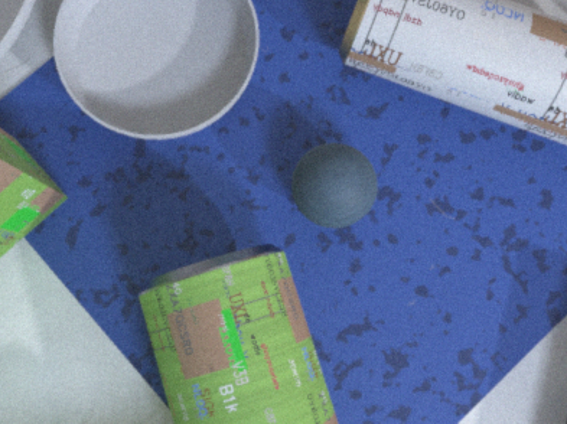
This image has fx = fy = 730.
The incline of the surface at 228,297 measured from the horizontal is 8°.
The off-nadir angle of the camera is 7°.
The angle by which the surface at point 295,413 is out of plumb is 60°.
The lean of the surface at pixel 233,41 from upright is 90°.
